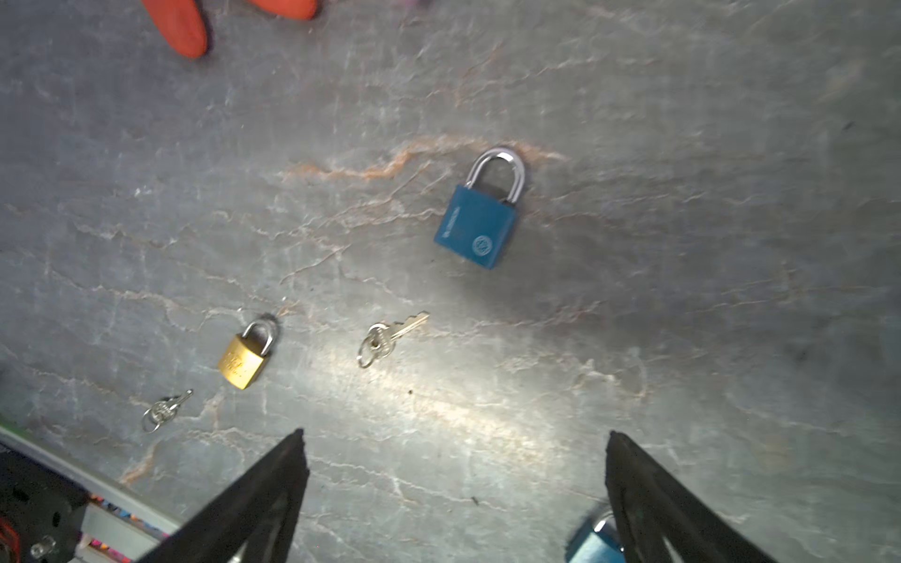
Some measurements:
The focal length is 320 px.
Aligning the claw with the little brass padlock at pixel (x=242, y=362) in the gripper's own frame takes 135 millimeters to the left and 53 millimeters down.
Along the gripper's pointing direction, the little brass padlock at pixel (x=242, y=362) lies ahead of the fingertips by 96 millimeters.
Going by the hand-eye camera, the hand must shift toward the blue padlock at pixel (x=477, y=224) up.
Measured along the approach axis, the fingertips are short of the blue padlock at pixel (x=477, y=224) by 107 millimeters.
